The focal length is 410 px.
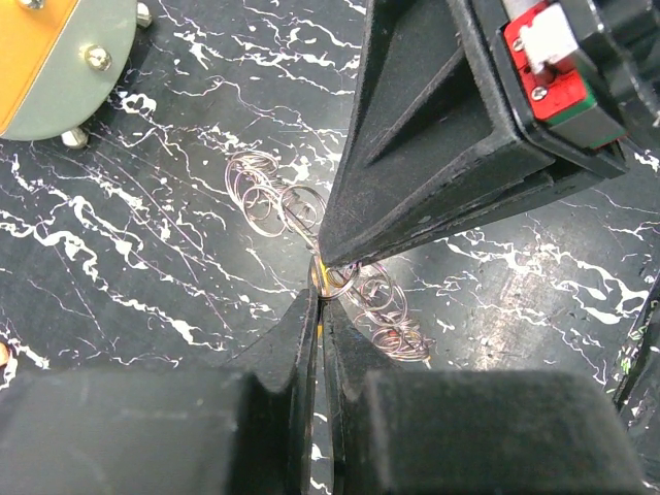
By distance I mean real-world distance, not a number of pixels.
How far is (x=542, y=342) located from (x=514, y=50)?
32.6cm

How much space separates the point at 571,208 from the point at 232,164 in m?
0.316

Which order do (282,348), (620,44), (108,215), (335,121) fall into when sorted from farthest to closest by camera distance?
1. (108,215)
2. (335,121)
3. (282,348)
4. (620,44)

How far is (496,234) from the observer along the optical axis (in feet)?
1.168

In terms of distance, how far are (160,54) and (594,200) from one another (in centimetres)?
46.2

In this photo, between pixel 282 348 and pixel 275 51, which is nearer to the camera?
pixel 282 348

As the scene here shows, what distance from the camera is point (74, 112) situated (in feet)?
1.301

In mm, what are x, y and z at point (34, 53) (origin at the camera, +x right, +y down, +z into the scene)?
(-245, -168, 340)

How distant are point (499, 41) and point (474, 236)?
11.97 inches

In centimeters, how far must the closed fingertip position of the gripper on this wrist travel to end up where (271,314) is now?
23.8

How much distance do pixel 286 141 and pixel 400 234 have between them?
1.013ft

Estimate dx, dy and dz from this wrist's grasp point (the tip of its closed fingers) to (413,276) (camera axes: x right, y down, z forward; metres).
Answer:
(0.083, 0.005, 0.213)

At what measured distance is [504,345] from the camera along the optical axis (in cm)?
34.1

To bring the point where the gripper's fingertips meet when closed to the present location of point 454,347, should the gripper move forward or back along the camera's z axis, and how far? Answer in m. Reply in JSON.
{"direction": "forward", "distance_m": 0.199}

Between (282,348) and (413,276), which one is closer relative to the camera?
(282,348)

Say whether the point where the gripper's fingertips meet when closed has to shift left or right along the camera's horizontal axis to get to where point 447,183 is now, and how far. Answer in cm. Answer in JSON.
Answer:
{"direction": "right", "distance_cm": 2.9}

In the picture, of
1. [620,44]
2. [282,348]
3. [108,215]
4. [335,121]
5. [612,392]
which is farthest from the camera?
[108,215]

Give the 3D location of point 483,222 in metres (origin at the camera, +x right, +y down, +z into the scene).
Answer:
(0.049, -0.009, 0.123)

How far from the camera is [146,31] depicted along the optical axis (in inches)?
17.86

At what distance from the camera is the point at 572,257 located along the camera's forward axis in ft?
1.124

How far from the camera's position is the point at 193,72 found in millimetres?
435

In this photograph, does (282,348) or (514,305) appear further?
(514,305)

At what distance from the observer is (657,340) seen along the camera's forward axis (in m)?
0.325

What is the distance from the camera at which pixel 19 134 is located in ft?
1.180

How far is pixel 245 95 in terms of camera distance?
1.376 ft

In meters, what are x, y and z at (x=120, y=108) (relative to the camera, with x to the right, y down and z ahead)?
(-0.224, -0.157, 0.443)

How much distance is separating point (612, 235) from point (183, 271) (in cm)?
39.1
